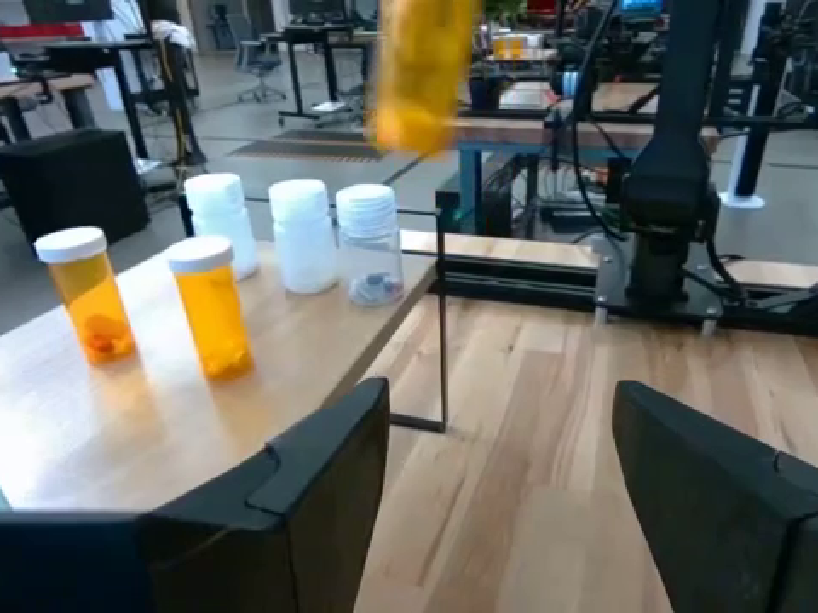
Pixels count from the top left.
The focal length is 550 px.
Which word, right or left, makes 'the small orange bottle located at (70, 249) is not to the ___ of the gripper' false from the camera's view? left
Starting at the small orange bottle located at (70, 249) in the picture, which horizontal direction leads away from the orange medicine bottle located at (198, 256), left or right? left
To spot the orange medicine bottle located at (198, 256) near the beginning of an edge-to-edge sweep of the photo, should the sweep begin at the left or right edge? left
